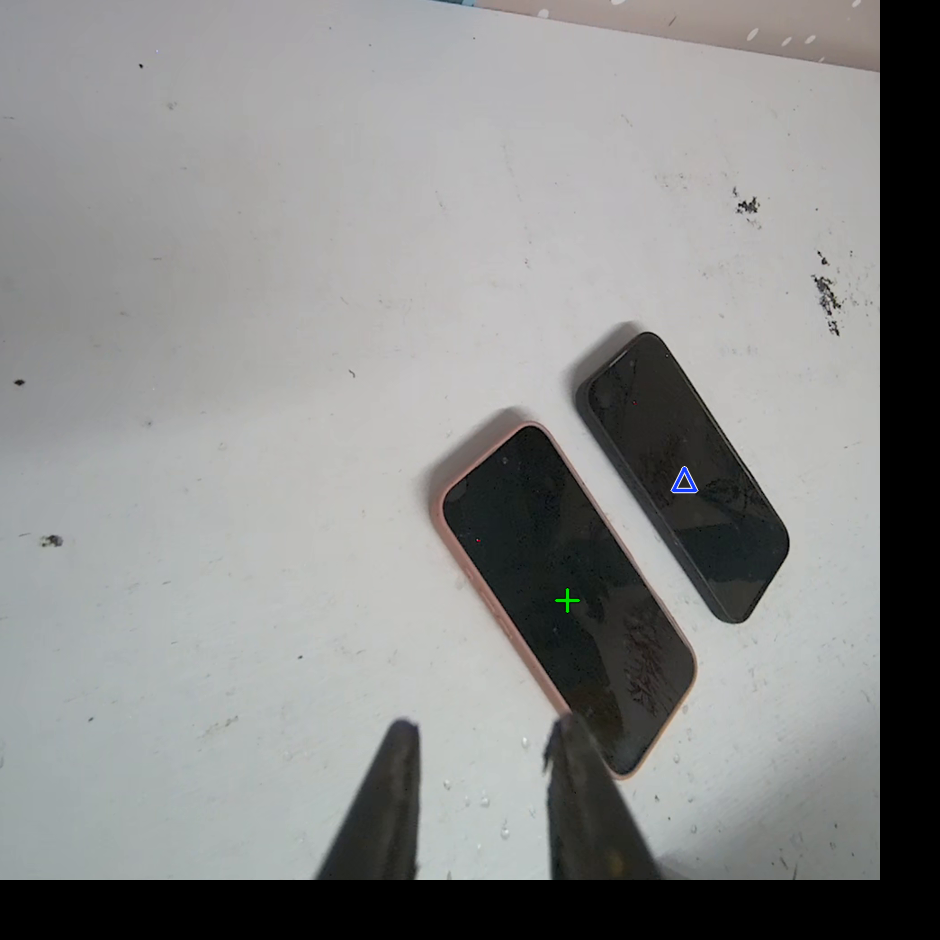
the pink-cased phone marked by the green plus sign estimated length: 146 mm.
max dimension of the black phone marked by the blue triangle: 149 mm.
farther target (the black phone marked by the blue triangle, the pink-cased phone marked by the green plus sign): The black phone.
